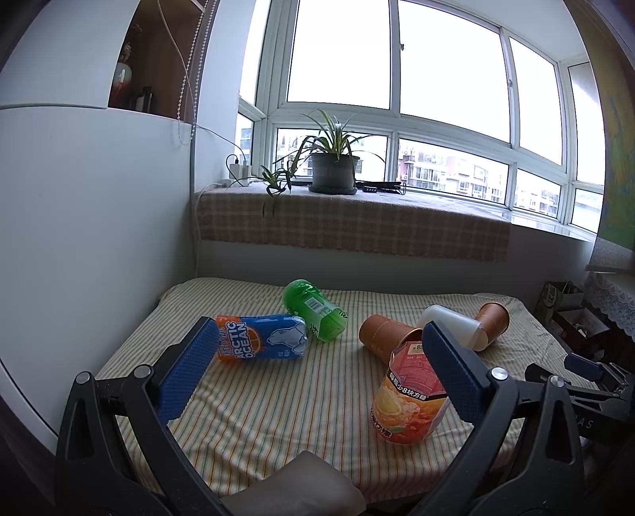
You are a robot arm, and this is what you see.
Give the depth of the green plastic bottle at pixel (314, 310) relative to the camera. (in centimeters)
36.3
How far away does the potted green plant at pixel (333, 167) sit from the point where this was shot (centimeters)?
65.1
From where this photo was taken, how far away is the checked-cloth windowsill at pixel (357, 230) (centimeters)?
60.1
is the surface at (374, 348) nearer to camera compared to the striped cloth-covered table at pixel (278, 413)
no
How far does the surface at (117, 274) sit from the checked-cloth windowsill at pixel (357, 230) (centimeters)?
54.9
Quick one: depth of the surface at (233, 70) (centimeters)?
64.5
